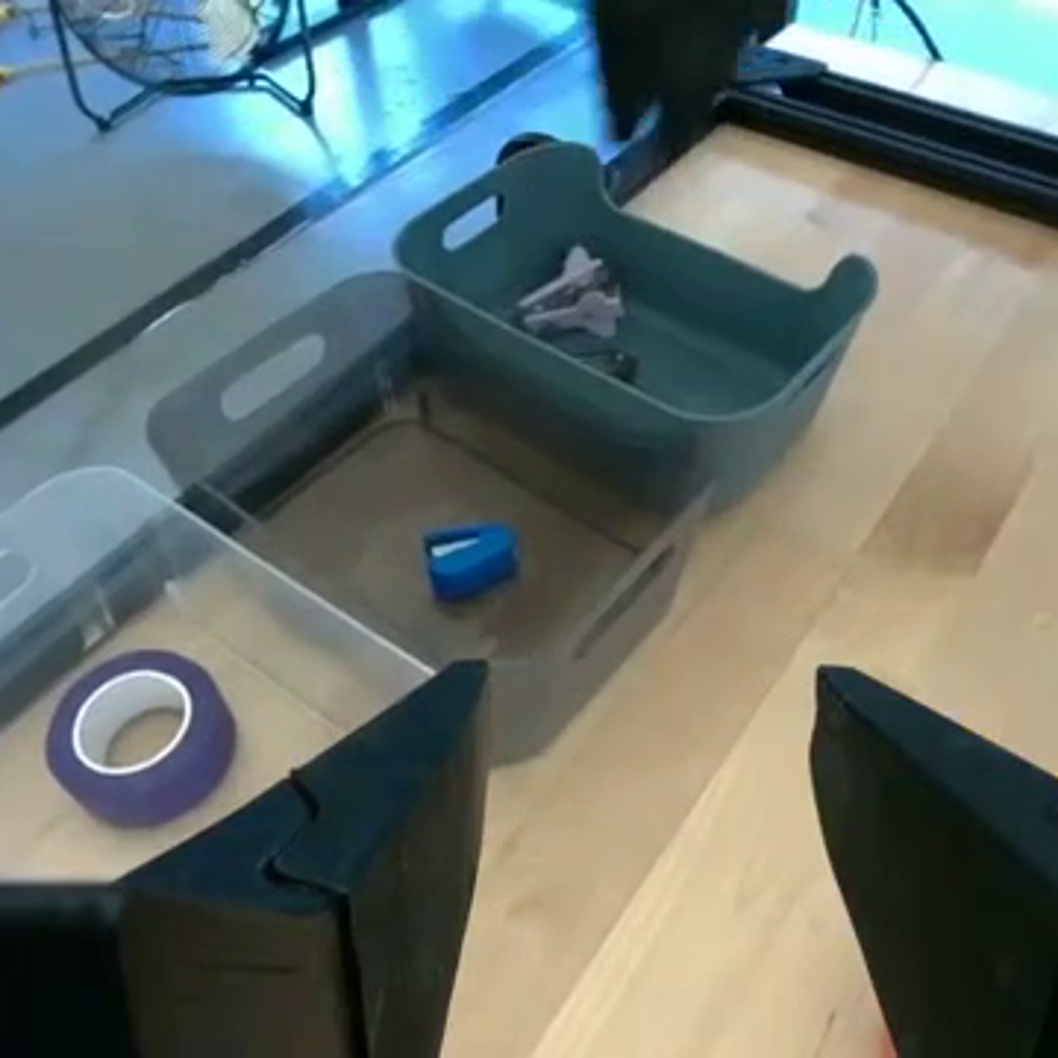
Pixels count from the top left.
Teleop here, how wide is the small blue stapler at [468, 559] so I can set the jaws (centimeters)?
3.9 centimeters

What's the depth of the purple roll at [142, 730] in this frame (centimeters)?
36.9 centimeters

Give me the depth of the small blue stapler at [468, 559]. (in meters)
0.402 meters

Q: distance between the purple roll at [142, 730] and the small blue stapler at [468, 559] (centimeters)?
14.4 centimeters

